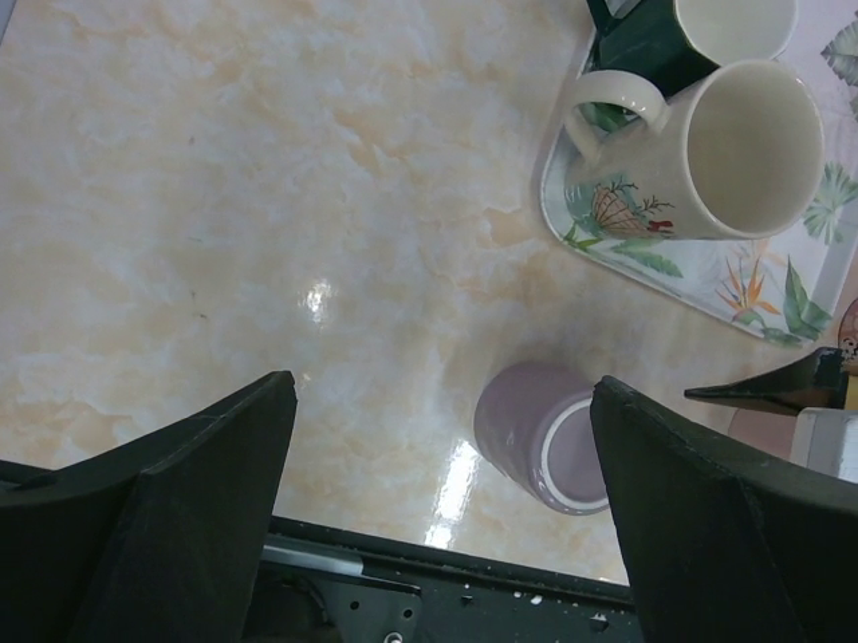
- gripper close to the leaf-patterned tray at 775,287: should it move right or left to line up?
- Right
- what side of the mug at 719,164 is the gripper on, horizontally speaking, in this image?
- Left
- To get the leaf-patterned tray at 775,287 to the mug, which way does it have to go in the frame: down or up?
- Up
